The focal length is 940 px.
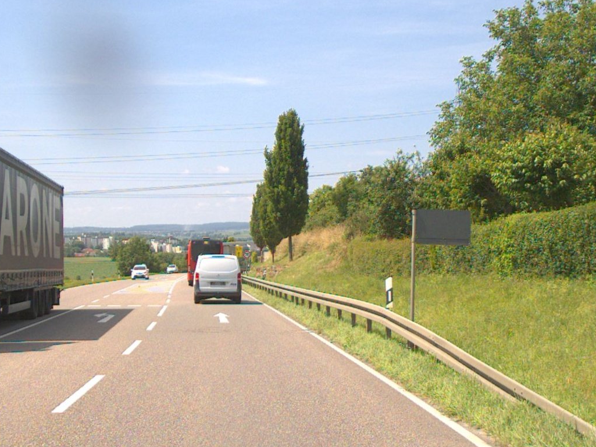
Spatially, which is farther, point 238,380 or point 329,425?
point 238,380

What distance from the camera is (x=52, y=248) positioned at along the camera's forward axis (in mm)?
29056

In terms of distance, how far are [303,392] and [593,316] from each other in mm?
5430

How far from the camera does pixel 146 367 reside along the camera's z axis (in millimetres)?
13934

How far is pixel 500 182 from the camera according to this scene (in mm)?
25209

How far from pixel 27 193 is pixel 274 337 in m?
8.77

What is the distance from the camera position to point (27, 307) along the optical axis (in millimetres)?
24840

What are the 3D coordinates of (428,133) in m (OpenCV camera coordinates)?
(6.36, -4.21, 46.41)

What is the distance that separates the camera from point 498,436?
8.28 m

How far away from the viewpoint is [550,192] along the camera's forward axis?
80.0ft

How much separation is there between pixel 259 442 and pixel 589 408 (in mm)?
3000

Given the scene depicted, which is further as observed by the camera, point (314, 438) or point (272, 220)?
point (272, 220)

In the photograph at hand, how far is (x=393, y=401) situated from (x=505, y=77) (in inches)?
1401

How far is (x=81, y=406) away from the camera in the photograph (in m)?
10.1

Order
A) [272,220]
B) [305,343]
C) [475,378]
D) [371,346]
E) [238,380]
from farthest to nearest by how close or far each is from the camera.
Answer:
[272,220]
[305,343]
[371,346]
[238,380]
[475,378]

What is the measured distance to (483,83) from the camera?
4507 centimetres

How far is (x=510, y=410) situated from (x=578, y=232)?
11.7 m

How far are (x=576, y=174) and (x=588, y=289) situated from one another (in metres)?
7.90

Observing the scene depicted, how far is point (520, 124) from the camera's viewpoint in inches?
1816

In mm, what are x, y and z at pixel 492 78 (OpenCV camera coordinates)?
(9862, -7008, 48418)

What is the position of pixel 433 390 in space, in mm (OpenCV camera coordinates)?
(1557, 1839, 10783)

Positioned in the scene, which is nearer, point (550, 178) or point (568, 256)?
point (568, 256)

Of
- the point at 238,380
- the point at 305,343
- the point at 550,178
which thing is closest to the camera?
the point at 238,380
